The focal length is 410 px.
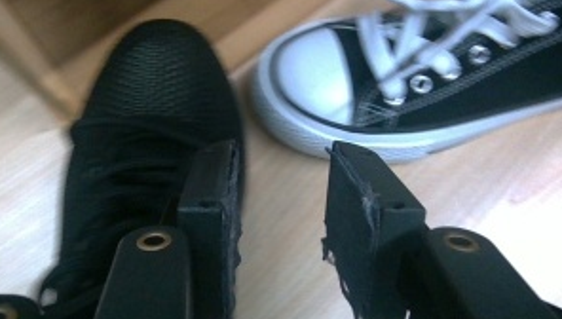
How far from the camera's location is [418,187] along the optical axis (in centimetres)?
25.3

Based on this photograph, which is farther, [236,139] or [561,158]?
[561,158]

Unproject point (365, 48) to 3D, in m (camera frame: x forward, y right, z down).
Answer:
(0.226, 0.045, -0.060)

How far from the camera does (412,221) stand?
0.258 feet

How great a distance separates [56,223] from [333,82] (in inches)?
7.16

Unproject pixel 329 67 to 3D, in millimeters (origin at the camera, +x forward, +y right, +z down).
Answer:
(227, 26, -50)

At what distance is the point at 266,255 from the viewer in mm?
236

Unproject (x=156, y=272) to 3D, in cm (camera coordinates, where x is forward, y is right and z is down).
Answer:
(6.5, -2.0, 1.8)

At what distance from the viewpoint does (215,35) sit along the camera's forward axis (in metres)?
0.27

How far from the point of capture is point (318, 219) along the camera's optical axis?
0.24 metres

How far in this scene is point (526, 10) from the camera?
215 millimetres

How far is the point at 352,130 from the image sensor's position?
22.8cm

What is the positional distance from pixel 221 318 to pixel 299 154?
0.18m

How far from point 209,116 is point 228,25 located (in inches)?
4.08

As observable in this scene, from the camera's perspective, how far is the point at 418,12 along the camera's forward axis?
0.23m

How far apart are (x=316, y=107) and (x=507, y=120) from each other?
112mm

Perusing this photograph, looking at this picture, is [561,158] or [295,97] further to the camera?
[561,158]

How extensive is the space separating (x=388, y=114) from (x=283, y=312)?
0.402ft

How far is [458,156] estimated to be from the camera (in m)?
0.26

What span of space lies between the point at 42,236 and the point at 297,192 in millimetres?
155
